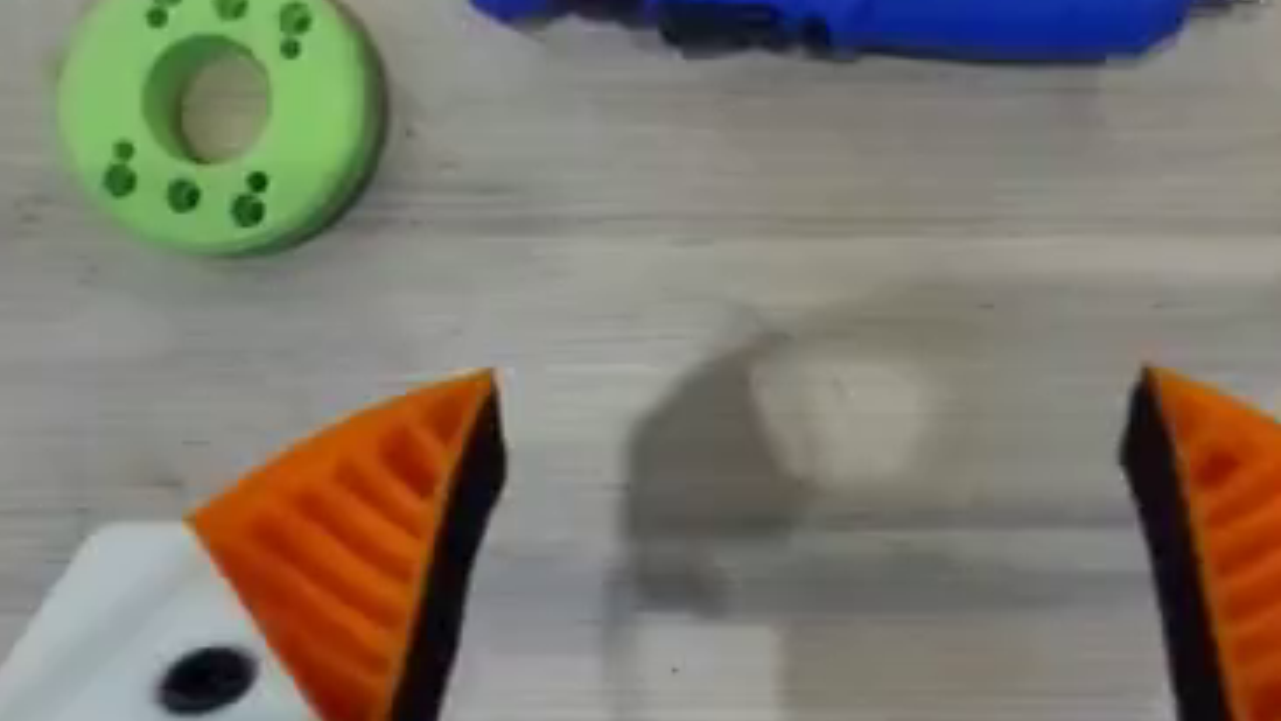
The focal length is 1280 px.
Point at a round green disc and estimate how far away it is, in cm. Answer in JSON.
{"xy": [197, 8], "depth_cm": 37.3}
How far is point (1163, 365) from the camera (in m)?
0.387
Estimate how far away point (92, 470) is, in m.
0.389
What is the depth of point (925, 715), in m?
0.385
